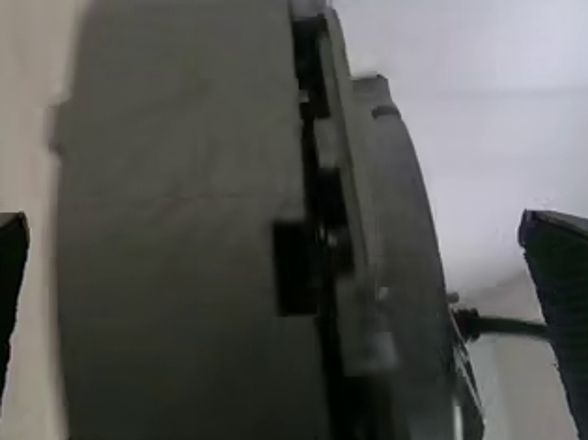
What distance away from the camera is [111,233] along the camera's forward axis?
0.080 meters

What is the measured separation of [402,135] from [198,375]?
38 millimetres

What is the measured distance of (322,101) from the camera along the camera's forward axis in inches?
3.59

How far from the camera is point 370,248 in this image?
7.8 cm

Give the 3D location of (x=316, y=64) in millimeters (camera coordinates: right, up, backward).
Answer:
(3, 20, -95)

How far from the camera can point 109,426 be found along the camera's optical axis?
0.077m

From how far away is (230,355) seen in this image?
0.076 meters

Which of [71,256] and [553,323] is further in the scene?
[553,323]

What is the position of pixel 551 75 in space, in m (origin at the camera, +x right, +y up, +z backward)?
(0.296, 0.169, -0.886)

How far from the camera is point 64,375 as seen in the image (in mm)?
78

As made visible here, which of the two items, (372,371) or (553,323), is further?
(553,323)

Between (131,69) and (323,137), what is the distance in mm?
27

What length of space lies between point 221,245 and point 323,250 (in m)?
0.011

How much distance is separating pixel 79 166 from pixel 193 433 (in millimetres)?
33

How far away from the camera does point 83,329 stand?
7.8 centimetres

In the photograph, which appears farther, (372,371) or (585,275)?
(585,275)

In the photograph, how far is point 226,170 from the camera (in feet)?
0.267

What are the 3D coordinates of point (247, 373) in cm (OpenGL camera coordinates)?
(-0.5, -1.5, -7.5)

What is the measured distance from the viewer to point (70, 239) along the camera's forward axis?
0.081m

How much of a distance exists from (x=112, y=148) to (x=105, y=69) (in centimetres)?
1.4
